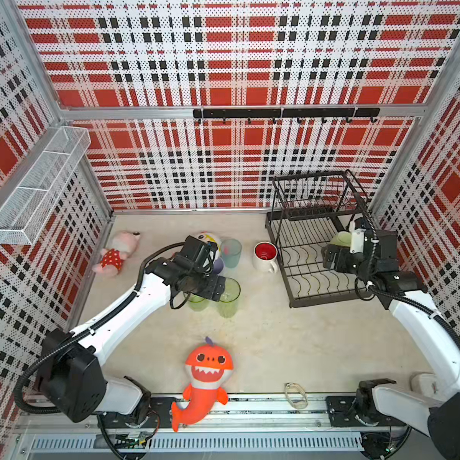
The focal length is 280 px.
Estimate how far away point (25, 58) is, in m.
0.771
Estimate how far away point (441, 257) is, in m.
0.895
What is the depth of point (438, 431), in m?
0.436
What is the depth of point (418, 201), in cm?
99.3
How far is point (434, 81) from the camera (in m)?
0.862
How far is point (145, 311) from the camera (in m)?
0.516
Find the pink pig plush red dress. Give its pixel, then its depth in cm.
(113, 257), 100.5 cm
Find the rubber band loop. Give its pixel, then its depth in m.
(299, 405), 0.741 m
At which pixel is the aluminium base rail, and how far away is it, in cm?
(247, 424), 73.6 cm
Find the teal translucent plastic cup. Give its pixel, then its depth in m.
(230, 250), 1.034 m
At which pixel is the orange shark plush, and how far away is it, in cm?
(207, 367), 76.6 cm
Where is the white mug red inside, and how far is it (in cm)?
(265, 253), 106.4 cm
